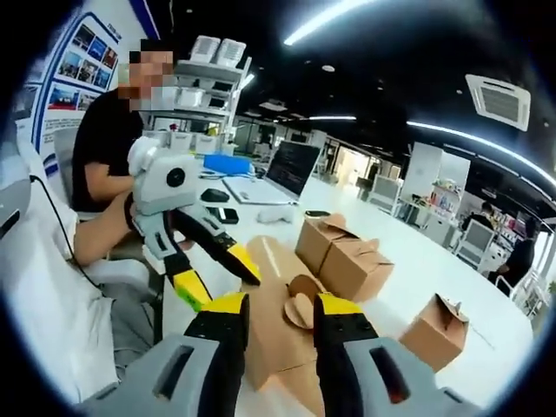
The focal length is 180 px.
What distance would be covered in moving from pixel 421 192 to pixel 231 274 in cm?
514.6

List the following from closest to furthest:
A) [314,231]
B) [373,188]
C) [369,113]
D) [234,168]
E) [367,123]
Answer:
[314,231] → [234,168] → [373,188] → [369,113] → [367,123]

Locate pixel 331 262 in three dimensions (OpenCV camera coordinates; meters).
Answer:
(0.090, 0.096, 0.312)

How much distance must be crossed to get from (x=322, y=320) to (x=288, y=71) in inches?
157.32

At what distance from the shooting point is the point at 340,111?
429.8 centimetres

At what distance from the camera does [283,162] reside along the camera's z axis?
2.887 feet

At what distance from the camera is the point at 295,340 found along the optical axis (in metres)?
0.121

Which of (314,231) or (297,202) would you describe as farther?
(297,202)

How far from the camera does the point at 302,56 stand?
226.1 centimetres

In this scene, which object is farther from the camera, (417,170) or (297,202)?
(417,170)

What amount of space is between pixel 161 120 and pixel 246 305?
4061mm

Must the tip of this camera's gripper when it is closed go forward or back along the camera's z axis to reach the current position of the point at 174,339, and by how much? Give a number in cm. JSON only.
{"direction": "back", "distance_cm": 7.7}

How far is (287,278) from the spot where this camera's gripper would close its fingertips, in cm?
6.9

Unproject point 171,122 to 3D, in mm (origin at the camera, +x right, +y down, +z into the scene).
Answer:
(-2236, -1769, 2946)

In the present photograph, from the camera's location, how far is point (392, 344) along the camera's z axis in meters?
0.045

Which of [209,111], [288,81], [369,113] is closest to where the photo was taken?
[209,111]

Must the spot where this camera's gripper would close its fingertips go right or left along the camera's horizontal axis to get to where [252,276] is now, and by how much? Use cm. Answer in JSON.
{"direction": "left", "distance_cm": 4.1}

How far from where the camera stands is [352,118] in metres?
4.357

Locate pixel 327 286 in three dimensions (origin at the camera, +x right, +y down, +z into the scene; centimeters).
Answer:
(8.6, 14.3, 31.4)

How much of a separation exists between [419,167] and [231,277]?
542.0 cm

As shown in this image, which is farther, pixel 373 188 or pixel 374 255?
pixel 373 188

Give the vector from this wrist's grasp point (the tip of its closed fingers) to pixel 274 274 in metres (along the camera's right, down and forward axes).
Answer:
(-0.018, 0.017, 0.065)

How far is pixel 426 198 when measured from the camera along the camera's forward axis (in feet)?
9.233

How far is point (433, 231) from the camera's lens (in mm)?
2162

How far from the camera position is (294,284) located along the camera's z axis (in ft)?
0.559

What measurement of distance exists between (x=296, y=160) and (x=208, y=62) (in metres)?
1.896

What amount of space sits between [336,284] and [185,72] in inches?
105.07
